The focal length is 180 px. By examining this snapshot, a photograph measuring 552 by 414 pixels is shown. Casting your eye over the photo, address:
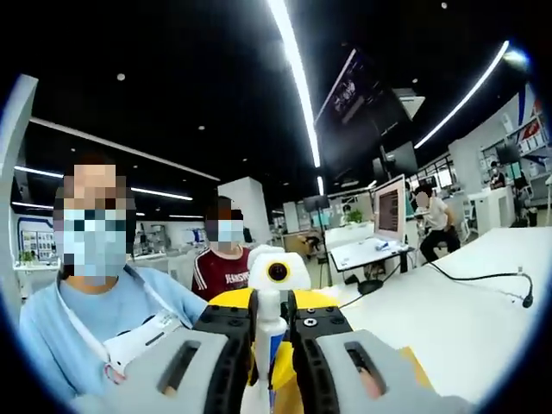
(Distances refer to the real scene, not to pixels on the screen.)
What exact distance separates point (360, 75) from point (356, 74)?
0.065 ft

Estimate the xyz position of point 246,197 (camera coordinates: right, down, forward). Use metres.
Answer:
(-0.720, -0.252, 4.744)

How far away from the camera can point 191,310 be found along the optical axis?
0.342 metres

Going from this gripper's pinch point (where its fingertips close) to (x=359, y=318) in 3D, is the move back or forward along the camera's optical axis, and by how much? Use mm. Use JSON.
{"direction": "forward", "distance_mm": 232}

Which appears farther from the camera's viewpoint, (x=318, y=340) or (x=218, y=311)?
(x=218, y=311)

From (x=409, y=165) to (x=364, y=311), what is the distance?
5.578ft

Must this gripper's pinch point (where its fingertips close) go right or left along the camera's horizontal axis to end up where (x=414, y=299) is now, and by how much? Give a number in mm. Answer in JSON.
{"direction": "right", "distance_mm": 369}

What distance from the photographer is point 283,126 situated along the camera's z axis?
3.048 metres

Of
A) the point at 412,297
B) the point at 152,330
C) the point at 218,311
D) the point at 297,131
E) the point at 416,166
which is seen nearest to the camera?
the point at 218,311

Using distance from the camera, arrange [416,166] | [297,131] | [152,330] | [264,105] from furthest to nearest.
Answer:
[297,131] > [264,105] > [416,166] > [152,330]

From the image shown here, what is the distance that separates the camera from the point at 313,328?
0.063m

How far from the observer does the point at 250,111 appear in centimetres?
251.6

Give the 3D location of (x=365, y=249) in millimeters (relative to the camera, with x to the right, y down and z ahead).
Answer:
(361, 170, 641)

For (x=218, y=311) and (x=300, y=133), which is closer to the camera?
(x=218, y=311)

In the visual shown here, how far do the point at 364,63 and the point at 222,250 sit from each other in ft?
2.999

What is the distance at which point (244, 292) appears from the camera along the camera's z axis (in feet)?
0.320

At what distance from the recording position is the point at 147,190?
4.236m

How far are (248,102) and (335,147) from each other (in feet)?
6.568

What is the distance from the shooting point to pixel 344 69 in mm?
541

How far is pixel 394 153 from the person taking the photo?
1.599 m

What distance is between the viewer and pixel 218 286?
62.8 centimetres

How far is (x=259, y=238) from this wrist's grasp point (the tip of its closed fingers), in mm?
4552

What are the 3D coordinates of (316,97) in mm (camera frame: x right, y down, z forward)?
(661, -1699, 2427)

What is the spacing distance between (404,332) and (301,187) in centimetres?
559.3

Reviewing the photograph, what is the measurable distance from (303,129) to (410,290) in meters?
3.335

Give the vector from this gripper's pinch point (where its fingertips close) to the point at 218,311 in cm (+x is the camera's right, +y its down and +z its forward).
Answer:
(-3.8, -0.5, -5.3)
